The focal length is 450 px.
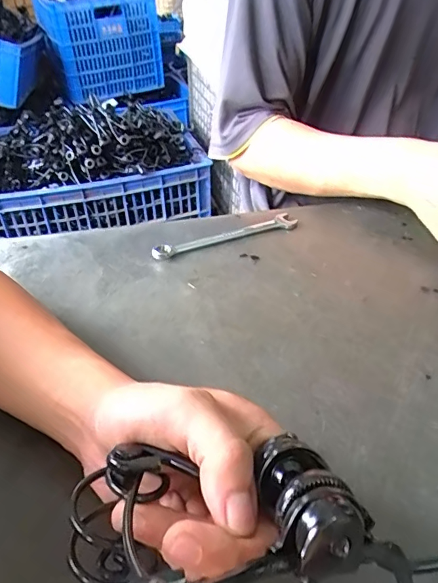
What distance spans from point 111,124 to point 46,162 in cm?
22.4

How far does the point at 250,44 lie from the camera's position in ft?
1.71

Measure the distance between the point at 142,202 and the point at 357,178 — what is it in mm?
984

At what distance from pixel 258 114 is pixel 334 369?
1.130 feet

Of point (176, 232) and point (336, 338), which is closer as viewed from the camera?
point (336, 338)

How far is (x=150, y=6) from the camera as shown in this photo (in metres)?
1.87

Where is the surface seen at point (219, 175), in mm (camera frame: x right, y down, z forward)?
(4, -417, 1609)

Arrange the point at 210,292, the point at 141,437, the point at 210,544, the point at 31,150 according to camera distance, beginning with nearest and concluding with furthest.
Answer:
the point at 210,544
the point at 141,437
the point at 210,292
the point at 31,150

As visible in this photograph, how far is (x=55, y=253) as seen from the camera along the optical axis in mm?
472

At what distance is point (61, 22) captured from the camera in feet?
5.59

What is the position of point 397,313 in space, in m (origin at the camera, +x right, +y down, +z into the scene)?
(0.158, 0.019, 0.398)

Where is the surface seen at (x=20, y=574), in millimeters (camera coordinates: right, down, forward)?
(-105, 150, 238)

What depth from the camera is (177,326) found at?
15.02 inches

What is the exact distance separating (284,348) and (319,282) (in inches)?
3.94

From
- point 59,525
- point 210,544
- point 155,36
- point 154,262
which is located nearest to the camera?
point 210,544

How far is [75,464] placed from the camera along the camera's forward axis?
0.924 feet

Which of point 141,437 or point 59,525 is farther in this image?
point 59,525

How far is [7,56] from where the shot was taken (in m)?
1.57

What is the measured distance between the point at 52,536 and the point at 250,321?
0.21 metres

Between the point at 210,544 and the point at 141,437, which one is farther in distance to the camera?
the point at 141,437

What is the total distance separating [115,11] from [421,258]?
1859mm

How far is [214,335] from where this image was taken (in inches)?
14.77

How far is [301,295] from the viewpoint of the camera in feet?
1.37
